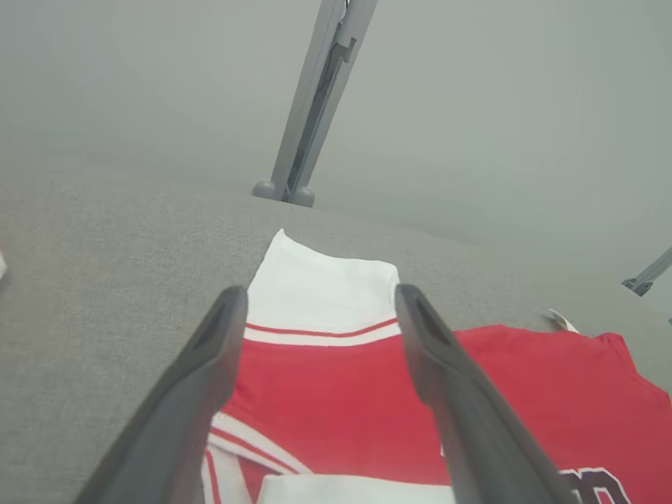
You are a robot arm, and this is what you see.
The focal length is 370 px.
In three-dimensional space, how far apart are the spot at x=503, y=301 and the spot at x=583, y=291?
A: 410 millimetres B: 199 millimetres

B: 199 millimetres

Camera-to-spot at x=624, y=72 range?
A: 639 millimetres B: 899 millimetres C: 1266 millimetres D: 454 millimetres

A: 639 millimetres

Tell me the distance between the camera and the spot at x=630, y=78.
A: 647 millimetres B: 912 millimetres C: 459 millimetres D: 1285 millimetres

A: 647 millimetres

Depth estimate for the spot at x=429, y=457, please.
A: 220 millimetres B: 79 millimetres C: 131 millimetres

A: 220 millimetres

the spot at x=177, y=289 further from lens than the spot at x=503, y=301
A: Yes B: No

B: No

